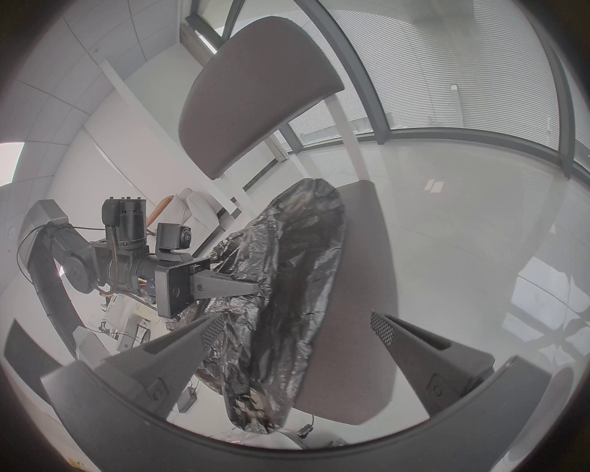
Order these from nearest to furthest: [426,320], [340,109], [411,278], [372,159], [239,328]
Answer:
[239,328] → [340,109] → [426,320] → [411,278] → [372,159]

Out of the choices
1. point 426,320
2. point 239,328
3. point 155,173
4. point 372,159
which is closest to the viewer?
point 239,328

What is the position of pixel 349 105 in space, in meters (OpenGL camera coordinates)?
(0.525, 1.224, -1.176)

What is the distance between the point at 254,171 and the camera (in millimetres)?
2498

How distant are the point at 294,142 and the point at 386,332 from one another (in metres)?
2.586

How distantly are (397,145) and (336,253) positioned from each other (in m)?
1.343

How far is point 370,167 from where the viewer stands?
1.033 metres

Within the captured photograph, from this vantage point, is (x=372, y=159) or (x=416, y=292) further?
(x=372, y=159)

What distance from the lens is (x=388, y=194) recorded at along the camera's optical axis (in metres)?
0.786

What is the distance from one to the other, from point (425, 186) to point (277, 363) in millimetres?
959

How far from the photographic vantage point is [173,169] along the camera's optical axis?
1.806 meters

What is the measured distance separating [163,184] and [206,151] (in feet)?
7.431

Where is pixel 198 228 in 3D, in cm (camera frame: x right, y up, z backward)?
(-115.4, 9.2, -175.6)

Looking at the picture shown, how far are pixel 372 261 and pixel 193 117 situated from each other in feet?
1.506

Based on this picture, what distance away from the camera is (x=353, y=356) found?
126 mm

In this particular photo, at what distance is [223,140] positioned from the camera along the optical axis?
303mm

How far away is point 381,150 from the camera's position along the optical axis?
3.572 feet

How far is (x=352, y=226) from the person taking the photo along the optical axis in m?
0.227

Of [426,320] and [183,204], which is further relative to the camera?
[183,204]

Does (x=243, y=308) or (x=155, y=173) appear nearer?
(x=243, y=308)

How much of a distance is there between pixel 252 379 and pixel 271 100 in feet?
1.356

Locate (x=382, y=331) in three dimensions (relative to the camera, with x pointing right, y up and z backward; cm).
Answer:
(5.2, -5.6, -7.7)

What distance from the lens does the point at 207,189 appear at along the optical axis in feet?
5.515
